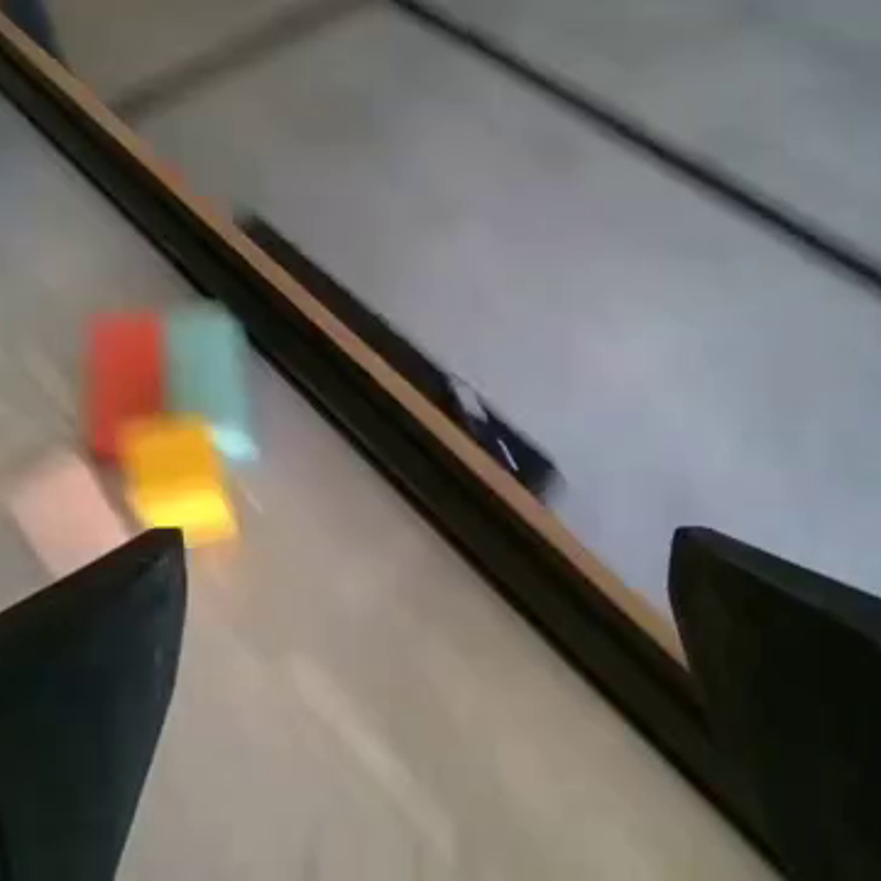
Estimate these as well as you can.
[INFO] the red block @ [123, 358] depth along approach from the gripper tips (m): 0.213
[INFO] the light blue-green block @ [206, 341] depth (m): 0.320
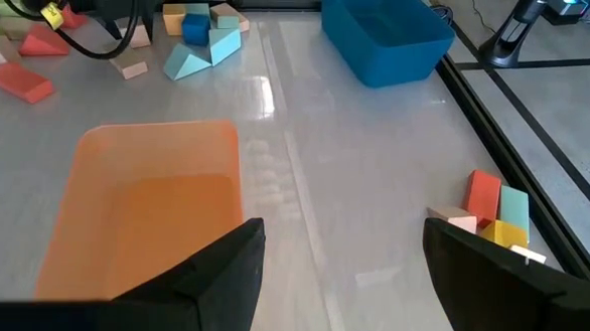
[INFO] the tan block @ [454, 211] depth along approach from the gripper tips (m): 0.196
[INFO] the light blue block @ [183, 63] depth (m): 0.411
